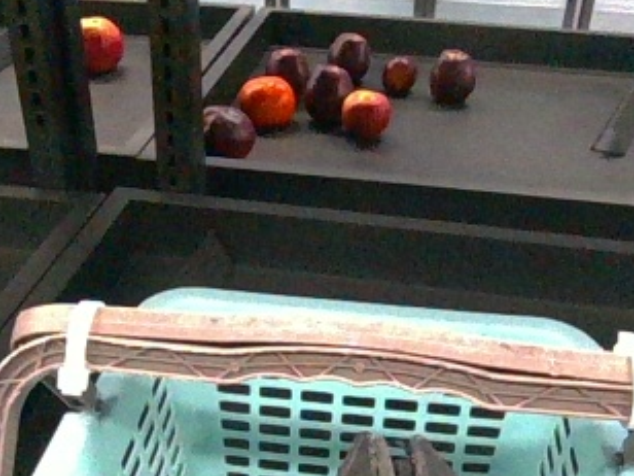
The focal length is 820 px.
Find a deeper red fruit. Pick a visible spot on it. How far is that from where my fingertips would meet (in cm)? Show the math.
Where the fingertips would meet: at (386, 457), depth: about 10.2 cm
Deeper red fruit: at (330, 87), depth: about 129.2 cm
Forward = object depth - fingertip depth = 129.2 - 10.2 = 119.0 cm
Right of the fingertips: about 1.7 cm
Down from the fingertips: about -32.9 cm
Straight-line distance = sqrt(forward^2 + right^2 + down^2) = sqrt(119.0^2 + 1.7^2 + (-32.9)^2) = 123.5 cm
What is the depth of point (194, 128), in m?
0.900
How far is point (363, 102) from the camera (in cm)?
124.0
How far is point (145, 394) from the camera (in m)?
0.482
